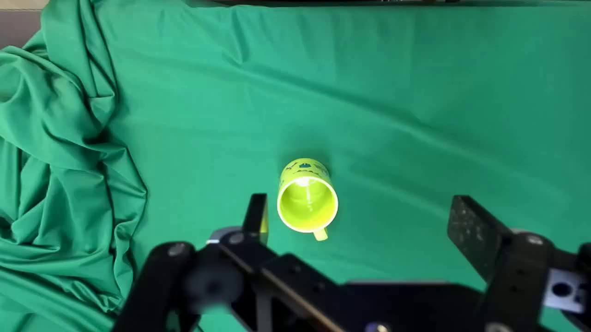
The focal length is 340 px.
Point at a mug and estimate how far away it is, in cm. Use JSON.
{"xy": [307, 202], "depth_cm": 55.6}
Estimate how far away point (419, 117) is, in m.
0.535
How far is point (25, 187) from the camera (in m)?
0.518
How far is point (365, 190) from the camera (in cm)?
57.2
